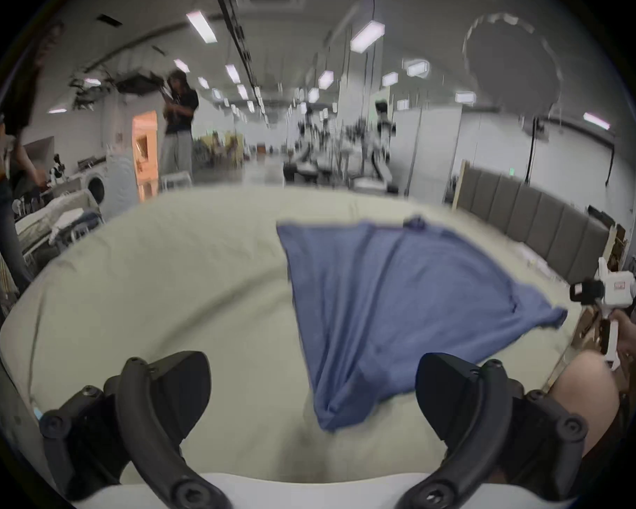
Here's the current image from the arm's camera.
Which of the two, the spot at pixel [344, 254] or the spot at pixel [257, 263], is further from the camera? Answer: The spot at pixel [344, 254].
Along the viewing direction, how far away is the spot at pixel [321, 325]? Answer: Approximately 24.2 cm.
Any idea how far the spot at pixel [333, 86] is from the spot at pixel [254, 257]? Answer: Approximately 722.1 cm.
When you look at this photo, can you tell me which of the two, the spot at pixel [333, 86] or the spot at pixel [385, 138], is positioned farther away from the camera that took it? Answer: The spot at pixel [333, 86].
What is the distance between the camera and the spot at pixel [448, 307]? Answer: Approximately 29.7 cm.
